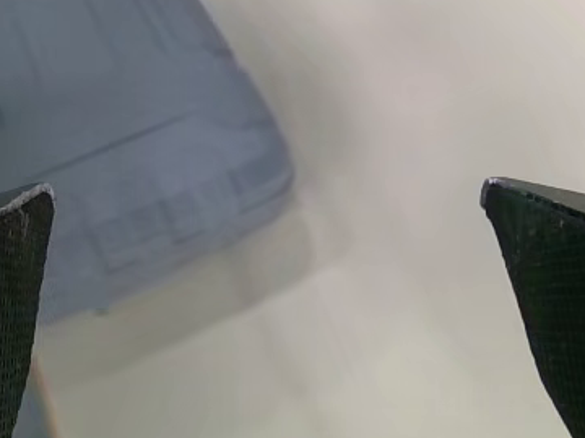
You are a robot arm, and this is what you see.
**Estimate the distance from the camera to point (319, 229).**
~24.5 cm

**In terms of distance from the camera, does point (194, 227) exceed point (511, 240)? True or false?**
True

**Seen from the camera, which is farther off, point (550, 197) or point (77, 151)?**
Point (77, 151)

